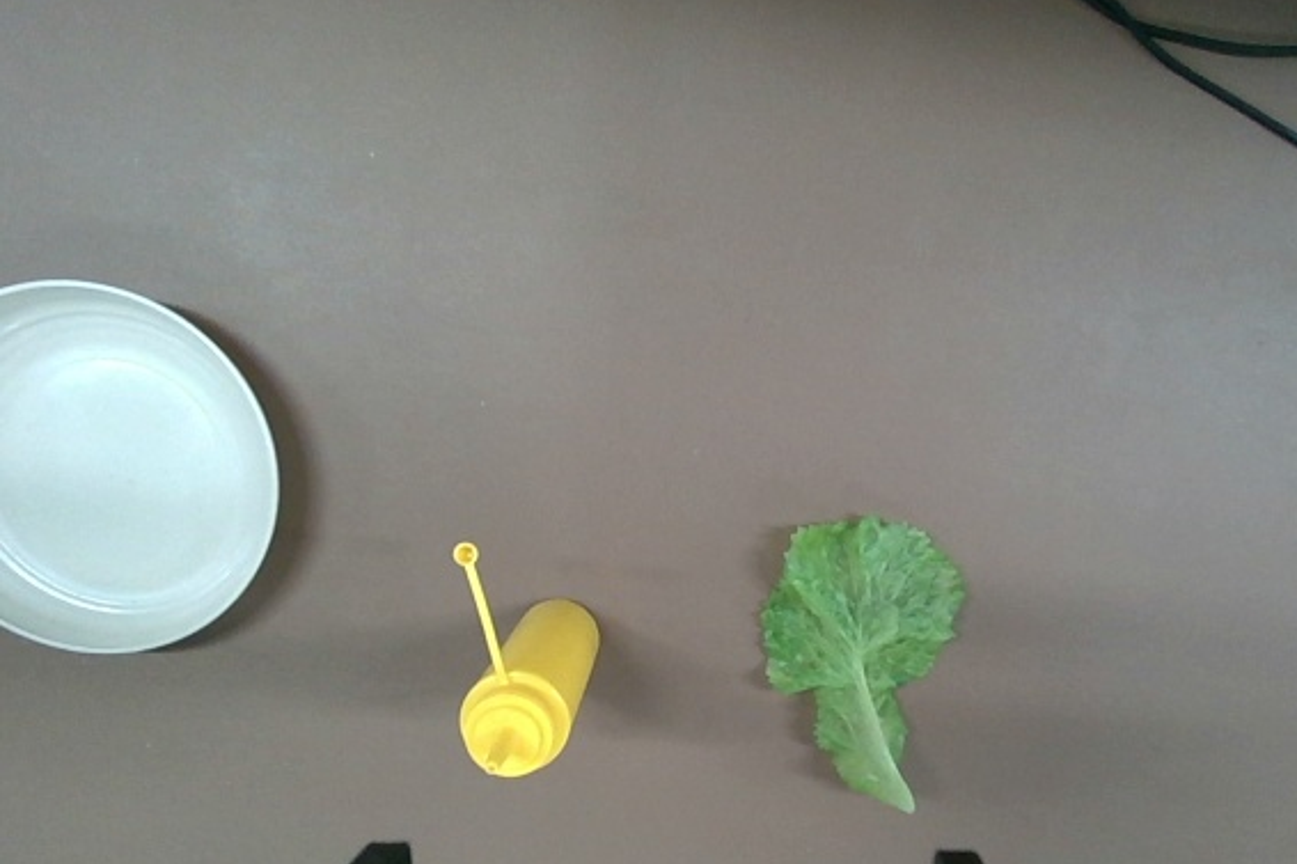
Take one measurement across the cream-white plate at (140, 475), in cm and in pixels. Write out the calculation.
Actual size ≈ 19.3 cm
Opposite edges: (139, 296), (139, 649)
Apparent size = 649 − 296 = 353 px
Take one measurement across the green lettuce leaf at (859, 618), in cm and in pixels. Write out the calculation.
Actual size ≈ 14.0 cm
Opposite edges: (827, 753), (883, 521)
Apparent size = √((883 − 827)² + (753 − 521)²) = 239 px
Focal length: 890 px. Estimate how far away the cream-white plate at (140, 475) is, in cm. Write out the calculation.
Depth = focal length × actual size ÷ apparent size = 890 × 19.3 ÷ 353 = 48.7 cm
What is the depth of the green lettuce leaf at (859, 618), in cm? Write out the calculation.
Depth = focal length × actual size ÷ apparent size = 890 × 14.0 ÷ 239 = 52.1 cm
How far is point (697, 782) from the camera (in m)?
0.544
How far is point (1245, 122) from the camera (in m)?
0.491
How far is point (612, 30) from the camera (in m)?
0.467
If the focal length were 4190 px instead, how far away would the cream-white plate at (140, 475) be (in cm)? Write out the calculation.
Depth = focal length × actual size ÷ apparent size = 4190 × 19.3 ÷ 353 = 229.1 cm
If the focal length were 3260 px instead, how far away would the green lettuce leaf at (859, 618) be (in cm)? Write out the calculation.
Depth = focal length × actual size ÷ apparent size = 3260 × 14.0 ÷ 239 = 191.0 cm
